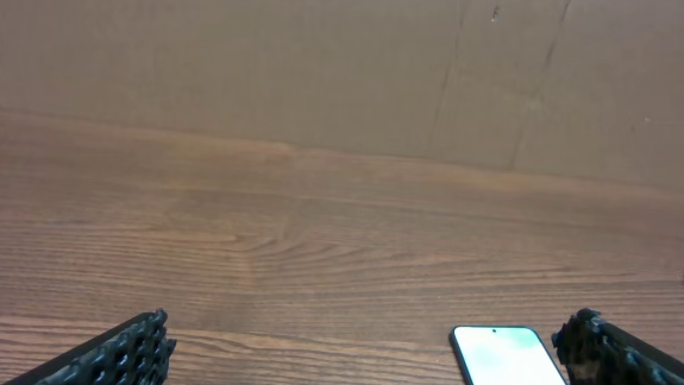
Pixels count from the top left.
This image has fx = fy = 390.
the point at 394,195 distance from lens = 51 cm
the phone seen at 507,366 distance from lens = 29 cm
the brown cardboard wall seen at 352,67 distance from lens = 57 cm
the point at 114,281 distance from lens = 33 cm
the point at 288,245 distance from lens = 40 cm
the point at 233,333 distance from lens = 30 cm
